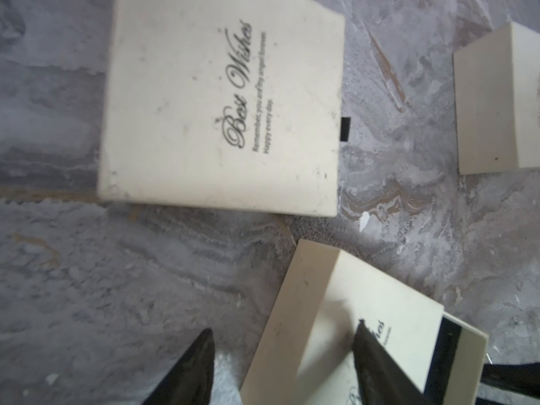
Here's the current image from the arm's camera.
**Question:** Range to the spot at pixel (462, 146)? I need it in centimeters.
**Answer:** ~17.1cm

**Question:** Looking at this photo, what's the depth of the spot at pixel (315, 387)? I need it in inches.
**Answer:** ~3.4in

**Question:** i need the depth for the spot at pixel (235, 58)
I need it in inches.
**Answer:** ~3.0in

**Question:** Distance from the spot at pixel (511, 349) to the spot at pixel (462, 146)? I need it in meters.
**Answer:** ~0.197m

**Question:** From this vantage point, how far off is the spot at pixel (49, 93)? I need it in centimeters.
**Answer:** ~8.8cm

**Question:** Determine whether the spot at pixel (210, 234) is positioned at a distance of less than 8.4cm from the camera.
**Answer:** no

